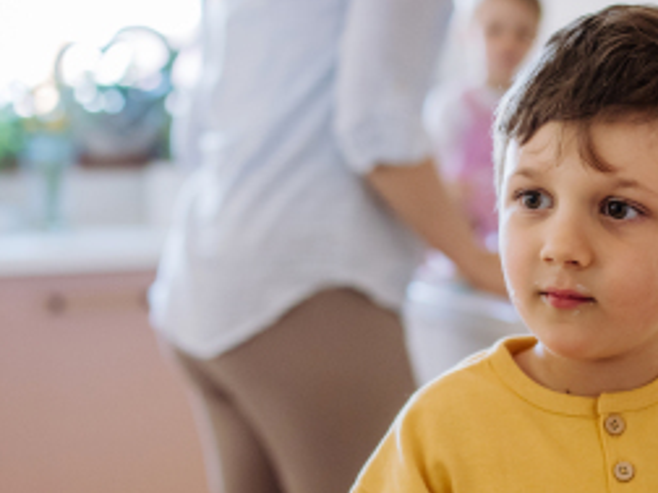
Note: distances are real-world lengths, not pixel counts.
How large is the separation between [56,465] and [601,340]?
214 centimetres

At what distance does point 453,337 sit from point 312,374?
0.42m

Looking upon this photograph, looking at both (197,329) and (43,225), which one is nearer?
(197,329)

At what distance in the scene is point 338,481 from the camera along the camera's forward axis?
58.7 inches

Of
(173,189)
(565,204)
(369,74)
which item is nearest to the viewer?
(565,204)

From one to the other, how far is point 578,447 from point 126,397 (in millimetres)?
2076

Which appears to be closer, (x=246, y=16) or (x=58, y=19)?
(x=246, y=16)

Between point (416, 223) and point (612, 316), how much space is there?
2.41 ft

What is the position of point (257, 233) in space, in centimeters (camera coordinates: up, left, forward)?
(1, 8, 153)

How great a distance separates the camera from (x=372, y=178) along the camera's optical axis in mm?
1511

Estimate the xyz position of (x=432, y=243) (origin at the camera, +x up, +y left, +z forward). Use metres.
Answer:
(0.00, -0.11, 1.52)

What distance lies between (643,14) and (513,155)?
115 millimetres

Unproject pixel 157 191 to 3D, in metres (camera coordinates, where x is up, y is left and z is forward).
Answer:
(0.13, 0.40, 3.37)

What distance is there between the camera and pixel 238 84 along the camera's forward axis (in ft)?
5.21

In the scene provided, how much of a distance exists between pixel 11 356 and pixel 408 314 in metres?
1.03

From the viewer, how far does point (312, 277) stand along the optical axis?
152 centimetres

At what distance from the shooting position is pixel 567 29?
831 millimetres

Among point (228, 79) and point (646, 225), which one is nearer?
point (646, 225)

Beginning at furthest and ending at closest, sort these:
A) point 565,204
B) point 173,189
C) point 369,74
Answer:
point 173,189 > point 369,74 > point 565,204

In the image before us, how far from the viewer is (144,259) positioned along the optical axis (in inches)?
112

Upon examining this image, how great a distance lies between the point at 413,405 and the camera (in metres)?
0.86

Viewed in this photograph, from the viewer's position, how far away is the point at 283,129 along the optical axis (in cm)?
156

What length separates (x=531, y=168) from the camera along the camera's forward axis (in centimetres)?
81
